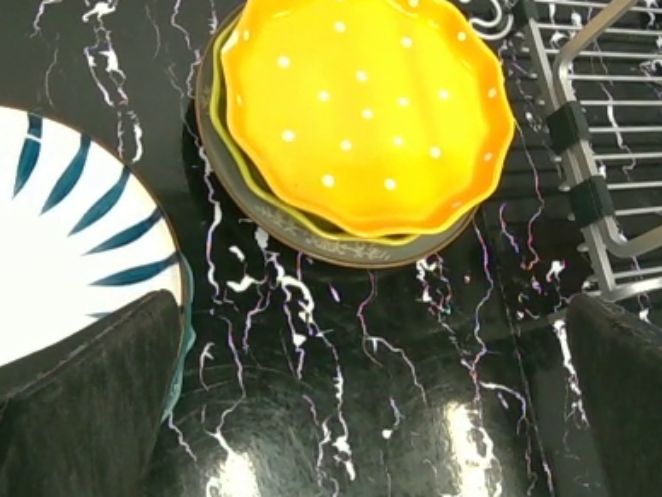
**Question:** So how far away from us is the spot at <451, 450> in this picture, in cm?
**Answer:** Around 43.8cm.

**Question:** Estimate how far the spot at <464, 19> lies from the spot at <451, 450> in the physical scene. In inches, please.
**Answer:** Around 11.6in.

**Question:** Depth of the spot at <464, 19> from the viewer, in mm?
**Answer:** Around 456mm.

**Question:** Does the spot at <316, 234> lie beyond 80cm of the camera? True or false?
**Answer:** False.

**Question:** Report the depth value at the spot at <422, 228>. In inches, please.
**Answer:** Around 16.3in.

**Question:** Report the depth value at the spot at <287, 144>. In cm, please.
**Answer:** Around 41.1cm.

